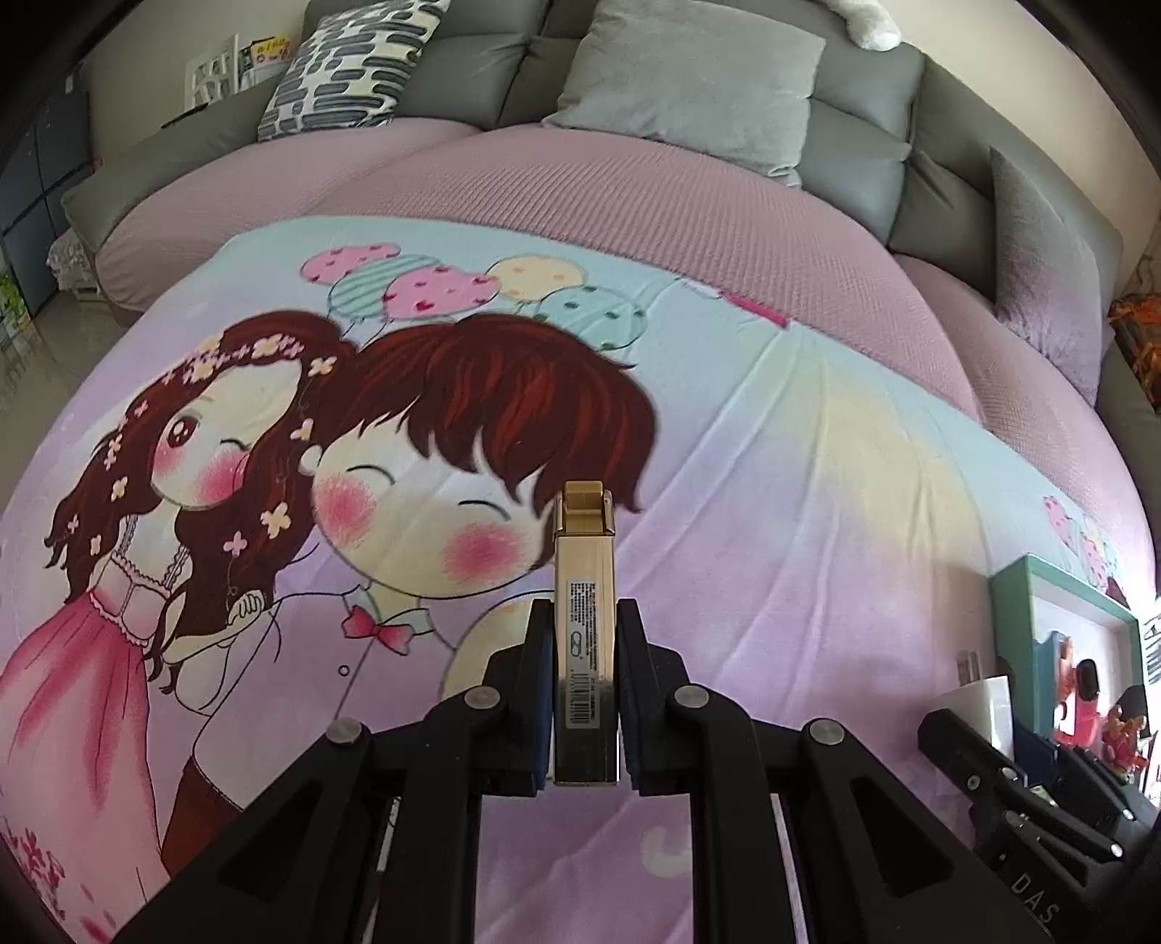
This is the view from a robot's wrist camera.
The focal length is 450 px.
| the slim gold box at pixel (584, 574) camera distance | 11 cm |
